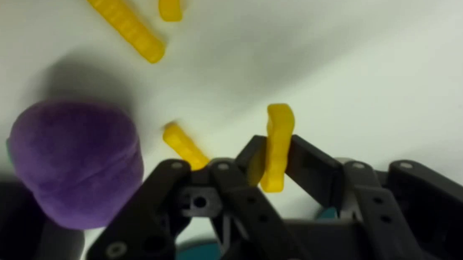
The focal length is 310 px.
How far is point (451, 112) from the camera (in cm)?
22.8
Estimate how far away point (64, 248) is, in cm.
21.5
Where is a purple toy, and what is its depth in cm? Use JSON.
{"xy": [73, 143], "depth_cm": 15.1}
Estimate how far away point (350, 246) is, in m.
0.09
